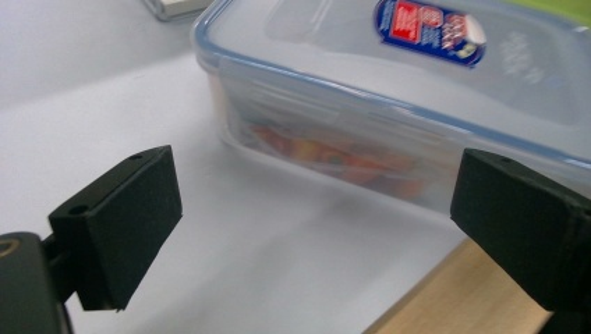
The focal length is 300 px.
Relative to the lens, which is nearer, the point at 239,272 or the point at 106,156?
the point at 239,272

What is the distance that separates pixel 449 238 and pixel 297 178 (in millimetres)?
88

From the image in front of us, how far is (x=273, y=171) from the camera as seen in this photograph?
171mm

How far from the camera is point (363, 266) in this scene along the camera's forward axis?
14.7 cm

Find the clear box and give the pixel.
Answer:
(390, 91)

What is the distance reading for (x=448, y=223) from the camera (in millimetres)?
167

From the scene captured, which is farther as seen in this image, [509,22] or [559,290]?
[509,22]

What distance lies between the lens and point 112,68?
202 mm

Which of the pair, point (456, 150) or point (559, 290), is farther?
point (456, 150)

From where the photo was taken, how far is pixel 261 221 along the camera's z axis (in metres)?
0.153

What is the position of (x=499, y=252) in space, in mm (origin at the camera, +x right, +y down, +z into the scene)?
(54, 23, 79)

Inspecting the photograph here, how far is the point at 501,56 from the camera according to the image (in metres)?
0.153

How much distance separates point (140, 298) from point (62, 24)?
0.215m

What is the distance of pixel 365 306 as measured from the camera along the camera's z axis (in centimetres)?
13.6

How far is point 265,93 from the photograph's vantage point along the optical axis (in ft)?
0.423

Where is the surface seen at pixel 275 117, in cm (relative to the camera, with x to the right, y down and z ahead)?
(-0.9, -2.3, 14.5)

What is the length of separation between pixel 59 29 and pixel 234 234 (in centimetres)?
20.6

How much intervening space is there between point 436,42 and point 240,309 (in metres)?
0.157
